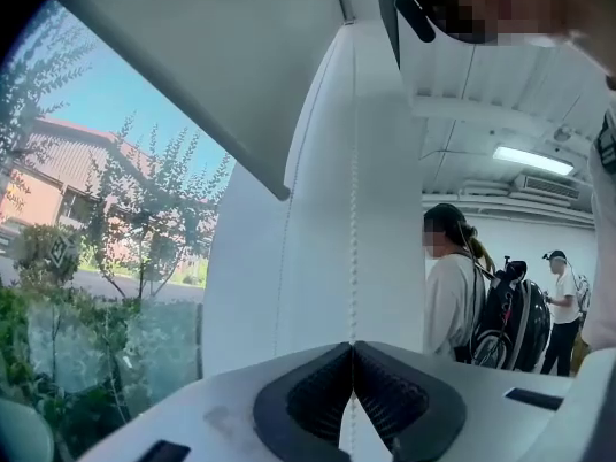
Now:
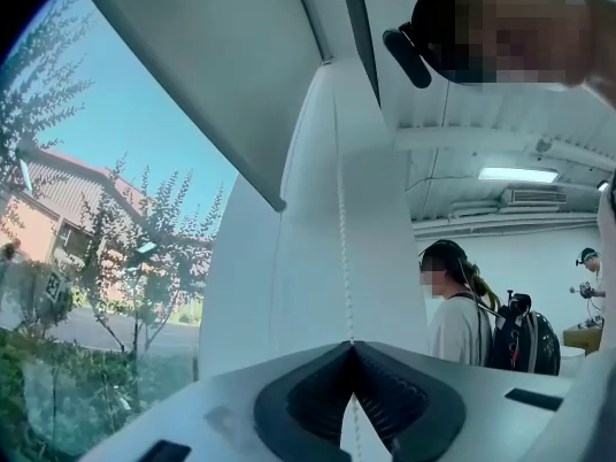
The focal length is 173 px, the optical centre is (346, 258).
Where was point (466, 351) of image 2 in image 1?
[461, 302]
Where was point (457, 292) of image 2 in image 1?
[456, 251]
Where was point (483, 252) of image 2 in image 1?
[488, 232]
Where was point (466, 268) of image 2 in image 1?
[464, 229]
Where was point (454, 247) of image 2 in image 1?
[454, 210]
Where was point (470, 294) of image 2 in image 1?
[468, 254]
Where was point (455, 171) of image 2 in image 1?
[470, 147]
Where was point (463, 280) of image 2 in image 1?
[462, 243]
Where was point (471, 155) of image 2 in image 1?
[488, 133]
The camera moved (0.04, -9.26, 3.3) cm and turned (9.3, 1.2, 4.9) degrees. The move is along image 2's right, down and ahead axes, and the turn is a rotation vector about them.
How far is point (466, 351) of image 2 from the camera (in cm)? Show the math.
In image 1: (461, 302)
Lens distortion: too large to triangulate
Depth by eye ≈ 42.0 cm
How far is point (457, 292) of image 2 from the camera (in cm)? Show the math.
In image 1: (456, 251)
Lens distortion: too large to triangulate
Depth by eye ≈ 56.5 cm
